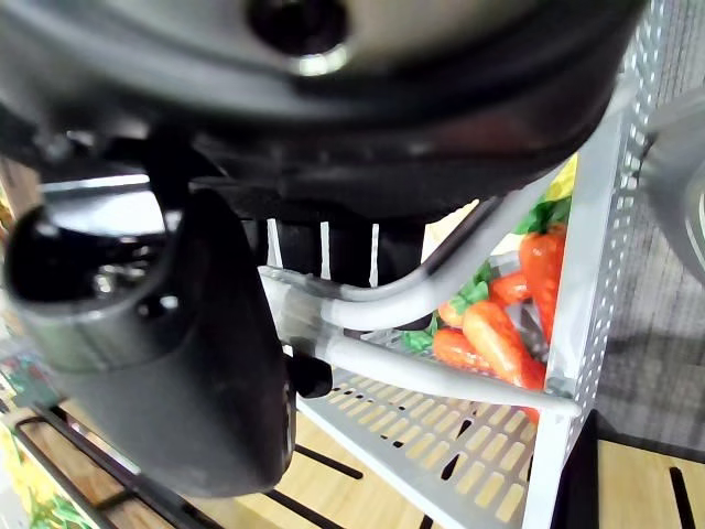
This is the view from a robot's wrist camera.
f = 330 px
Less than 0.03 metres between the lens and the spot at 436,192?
No

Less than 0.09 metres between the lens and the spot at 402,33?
Yes

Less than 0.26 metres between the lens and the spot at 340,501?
No

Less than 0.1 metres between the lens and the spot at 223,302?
Yes

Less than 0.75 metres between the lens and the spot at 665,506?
Yes

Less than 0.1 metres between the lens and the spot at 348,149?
Yes

